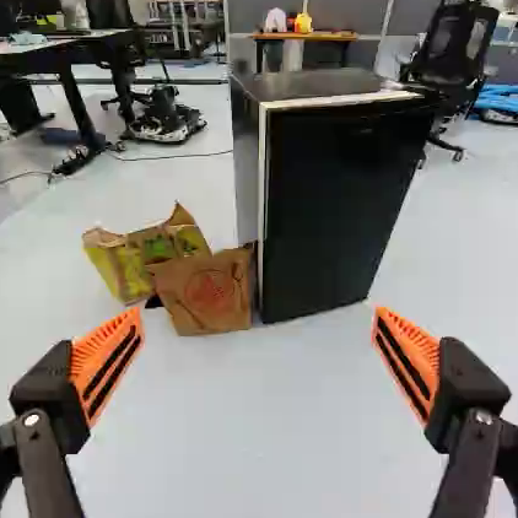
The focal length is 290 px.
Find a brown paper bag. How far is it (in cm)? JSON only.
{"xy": [203, 292], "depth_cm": 102.4}
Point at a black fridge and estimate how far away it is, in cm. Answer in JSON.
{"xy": [329, 145], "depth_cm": 70.8}
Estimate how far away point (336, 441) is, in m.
0.83
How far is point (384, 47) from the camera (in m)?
3.04
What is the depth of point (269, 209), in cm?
78.3
